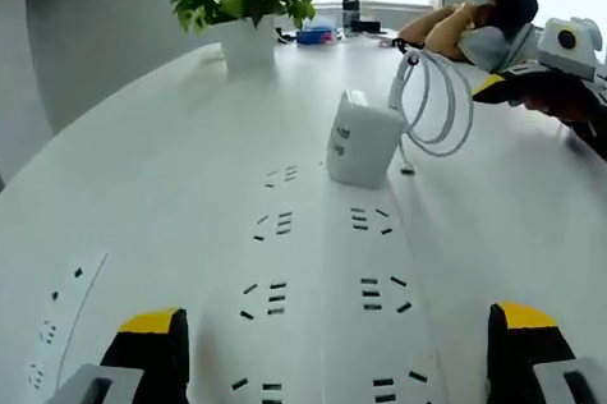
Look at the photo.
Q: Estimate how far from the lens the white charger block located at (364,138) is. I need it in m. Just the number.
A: 0.149
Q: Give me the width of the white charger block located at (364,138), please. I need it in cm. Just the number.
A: 3.8
